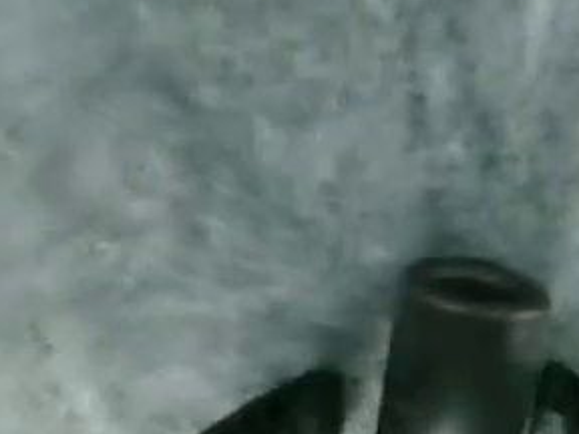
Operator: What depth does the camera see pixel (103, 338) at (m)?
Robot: 0.11 m.
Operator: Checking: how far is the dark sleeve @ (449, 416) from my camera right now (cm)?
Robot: 10 cm.
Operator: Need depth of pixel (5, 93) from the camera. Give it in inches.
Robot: 4 in.
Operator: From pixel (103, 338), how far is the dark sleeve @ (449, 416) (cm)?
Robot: 4 cm.
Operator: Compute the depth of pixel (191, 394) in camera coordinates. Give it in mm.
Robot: 114 mm.
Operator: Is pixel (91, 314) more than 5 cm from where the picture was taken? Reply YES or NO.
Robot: YES.
